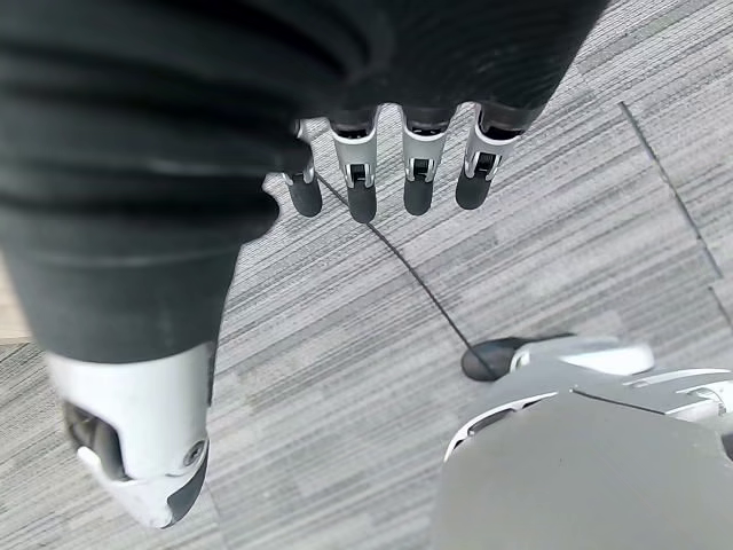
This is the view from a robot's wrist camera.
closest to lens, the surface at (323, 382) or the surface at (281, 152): The surface at (281, 152)
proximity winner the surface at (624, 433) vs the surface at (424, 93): The surface at (424, 93)
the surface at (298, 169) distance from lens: 8 cm
